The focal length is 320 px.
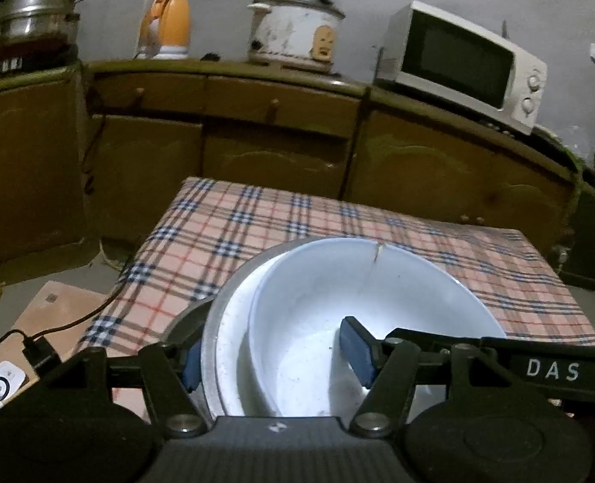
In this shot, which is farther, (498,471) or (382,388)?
(382,388)

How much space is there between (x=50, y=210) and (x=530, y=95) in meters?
1.467

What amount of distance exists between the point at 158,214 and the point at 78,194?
0.943 feet

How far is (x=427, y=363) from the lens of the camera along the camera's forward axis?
0.094 metres

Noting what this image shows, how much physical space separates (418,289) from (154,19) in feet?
2.929

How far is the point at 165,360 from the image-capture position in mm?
84

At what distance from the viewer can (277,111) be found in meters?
0.695

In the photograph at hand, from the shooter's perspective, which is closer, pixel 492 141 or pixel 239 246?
pixel 239 246

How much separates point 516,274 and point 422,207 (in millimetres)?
313

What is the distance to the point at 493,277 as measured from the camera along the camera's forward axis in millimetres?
549

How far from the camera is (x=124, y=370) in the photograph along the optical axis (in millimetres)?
81

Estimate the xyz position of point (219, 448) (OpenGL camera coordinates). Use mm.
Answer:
(-14, -39, -49)

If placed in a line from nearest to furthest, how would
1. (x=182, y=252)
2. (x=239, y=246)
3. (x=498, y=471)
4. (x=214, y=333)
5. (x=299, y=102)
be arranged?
(x=498, y=471)
(x=214, y=333)
(x=182, y=252)
(x=239, y=246)
(x=299, y=102)

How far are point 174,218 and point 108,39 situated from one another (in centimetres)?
115.4

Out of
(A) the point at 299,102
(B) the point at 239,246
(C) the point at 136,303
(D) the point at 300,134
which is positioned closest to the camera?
(C) the point at 136,303

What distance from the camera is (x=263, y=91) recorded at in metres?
0.672

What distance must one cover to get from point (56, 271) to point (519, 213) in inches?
59.01

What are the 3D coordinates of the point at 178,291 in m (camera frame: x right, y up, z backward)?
(-0.141, -0.060, -0.359)

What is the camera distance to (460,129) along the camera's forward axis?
27.14 inches

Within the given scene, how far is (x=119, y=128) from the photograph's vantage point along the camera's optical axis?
2.440ft

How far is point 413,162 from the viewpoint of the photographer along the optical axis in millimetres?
749

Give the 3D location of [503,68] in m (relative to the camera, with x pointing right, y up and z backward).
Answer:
(0.568, 0.478, -0.644)

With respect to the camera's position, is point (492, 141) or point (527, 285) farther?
point (492, 141)
